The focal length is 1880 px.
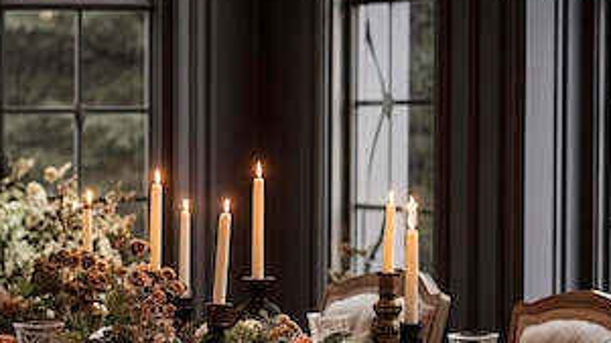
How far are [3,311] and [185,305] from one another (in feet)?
1.77

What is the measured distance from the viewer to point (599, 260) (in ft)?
18.2

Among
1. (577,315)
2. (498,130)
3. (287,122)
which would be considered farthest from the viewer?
(287,122)

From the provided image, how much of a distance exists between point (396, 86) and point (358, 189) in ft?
1.30

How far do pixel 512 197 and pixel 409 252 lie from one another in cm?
196

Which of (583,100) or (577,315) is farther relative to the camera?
(583,100)

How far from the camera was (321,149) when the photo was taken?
6406 mm

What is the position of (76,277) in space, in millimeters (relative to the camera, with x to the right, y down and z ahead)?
(-512, 236, 4183)

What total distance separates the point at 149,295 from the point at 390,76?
2495mm

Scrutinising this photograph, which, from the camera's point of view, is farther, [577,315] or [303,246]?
[303,246]

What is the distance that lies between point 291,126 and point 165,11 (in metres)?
0.59

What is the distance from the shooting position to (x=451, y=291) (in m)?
5.77

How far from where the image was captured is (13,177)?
20.5 ft

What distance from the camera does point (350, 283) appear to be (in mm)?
4946

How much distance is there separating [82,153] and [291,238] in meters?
0.78

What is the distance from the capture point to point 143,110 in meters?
6.55

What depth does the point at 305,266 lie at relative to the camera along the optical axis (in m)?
6.46

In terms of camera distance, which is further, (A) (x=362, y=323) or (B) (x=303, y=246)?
(B) (x=303, y=246)

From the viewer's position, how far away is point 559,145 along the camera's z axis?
18.2ft

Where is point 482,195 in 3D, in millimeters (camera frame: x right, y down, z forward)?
(524, 73, 5646)

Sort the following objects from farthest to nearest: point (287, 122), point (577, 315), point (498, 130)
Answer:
point (287, 122), point (498, 130), point (577, 315)

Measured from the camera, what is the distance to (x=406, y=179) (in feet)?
20.4

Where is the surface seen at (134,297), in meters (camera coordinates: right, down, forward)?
(-0.36, 0.26, 3.93)
